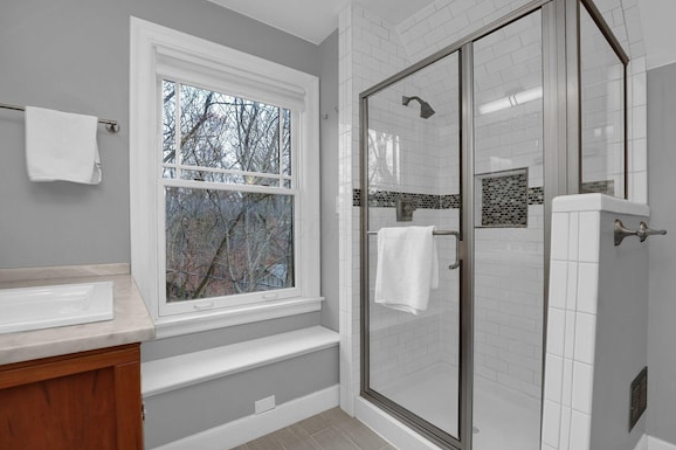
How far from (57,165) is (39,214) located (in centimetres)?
26

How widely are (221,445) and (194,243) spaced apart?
1137mm

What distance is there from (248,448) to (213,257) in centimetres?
111

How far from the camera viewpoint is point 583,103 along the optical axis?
124 centimetres

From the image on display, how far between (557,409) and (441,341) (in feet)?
3.72

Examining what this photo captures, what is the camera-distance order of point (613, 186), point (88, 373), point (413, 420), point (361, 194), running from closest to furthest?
point (88, 373) < point (613, 186) < point (413, 420) < point (361, 194)

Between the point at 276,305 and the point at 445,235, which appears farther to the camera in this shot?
the point at 276,305

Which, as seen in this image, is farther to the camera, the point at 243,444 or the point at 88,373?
the point at 243,444

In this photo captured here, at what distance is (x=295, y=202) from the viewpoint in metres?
2.43

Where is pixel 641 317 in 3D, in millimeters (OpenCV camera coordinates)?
(1408, 429, 1507)

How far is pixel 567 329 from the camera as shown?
1.02 metres

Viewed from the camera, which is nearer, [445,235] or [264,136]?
[445,235]

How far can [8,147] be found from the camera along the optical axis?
150cm

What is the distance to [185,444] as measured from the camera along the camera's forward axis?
164 centimetres

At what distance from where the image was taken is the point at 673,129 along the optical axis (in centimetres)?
157

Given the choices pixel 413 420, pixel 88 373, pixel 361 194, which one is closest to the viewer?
pixel 88 373

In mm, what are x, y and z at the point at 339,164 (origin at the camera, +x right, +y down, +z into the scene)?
(13, -414, 2248)

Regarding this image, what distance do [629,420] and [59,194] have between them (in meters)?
2.78

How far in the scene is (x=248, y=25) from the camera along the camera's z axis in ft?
7.17

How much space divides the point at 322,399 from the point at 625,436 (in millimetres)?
1529

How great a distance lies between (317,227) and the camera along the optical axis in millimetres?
2447

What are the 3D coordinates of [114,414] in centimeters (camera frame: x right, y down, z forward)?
(-59, 50, 88)

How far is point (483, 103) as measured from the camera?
1769mm
